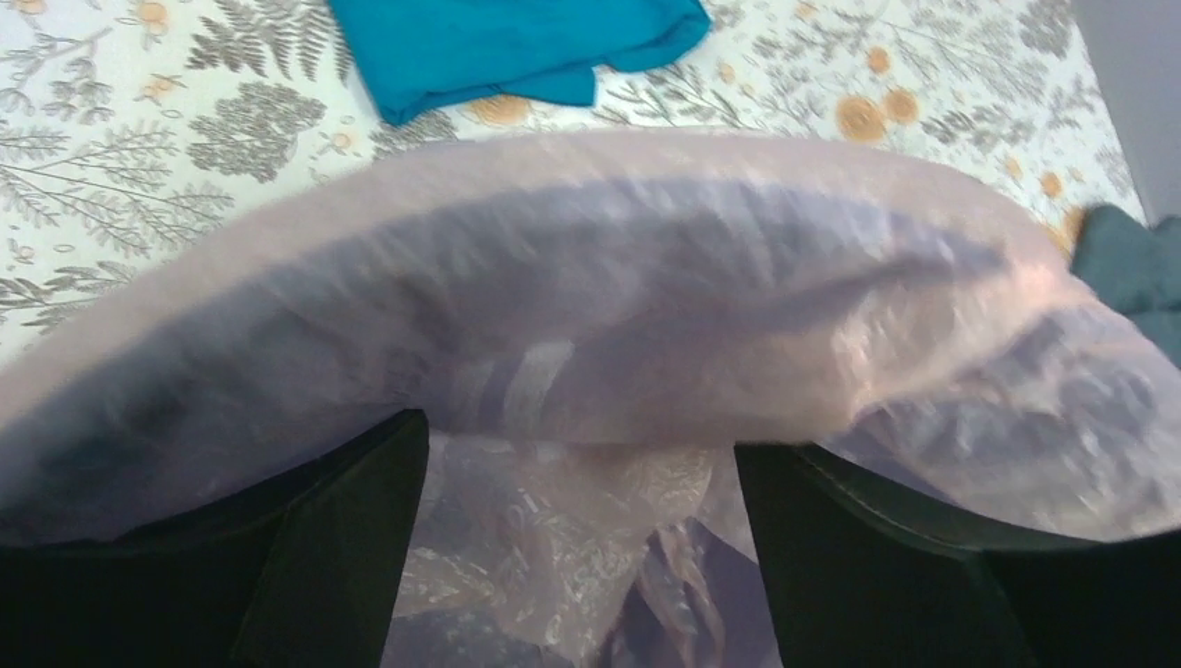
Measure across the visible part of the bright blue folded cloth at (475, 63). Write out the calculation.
Real size ≈ 19.7 cm
Edges: (357, 63), (671, 63)
Apparent size = 671 − 357 = 314 px
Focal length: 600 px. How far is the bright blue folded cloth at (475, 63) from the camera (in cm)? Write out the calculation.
Depth = focal length × real size ÷ apparent size = 600 × 19.7 ÷ 314 = 37.6 cm
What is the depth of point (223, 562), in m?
0.066
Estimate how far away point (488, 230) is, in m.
0.083
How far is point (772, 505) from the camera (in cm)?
12.1
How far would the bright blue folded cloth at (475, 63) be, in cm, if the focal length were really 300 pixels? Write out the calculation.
Depth = focal length × real size ÷ apparent size = 300 × 19.7 ÷ 314 = 18.8 cm
